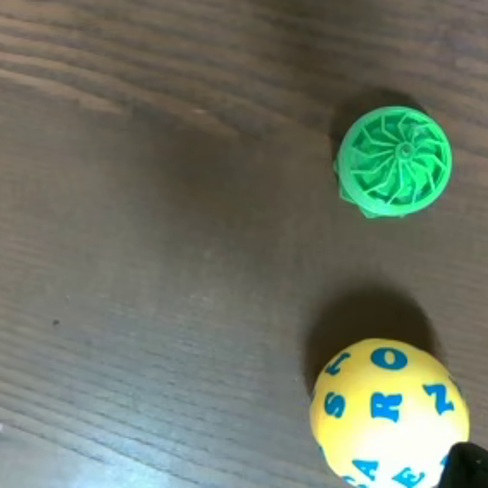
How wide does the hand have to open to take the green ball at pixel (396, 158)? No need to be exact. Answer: 5 cm wide.
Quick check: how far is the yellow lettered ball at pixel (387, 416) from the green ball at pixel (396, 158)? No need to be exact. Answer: Roughly 12 cm in a straight line.
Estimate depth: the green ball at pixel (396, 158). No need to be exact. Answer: Maybe 26 cm.
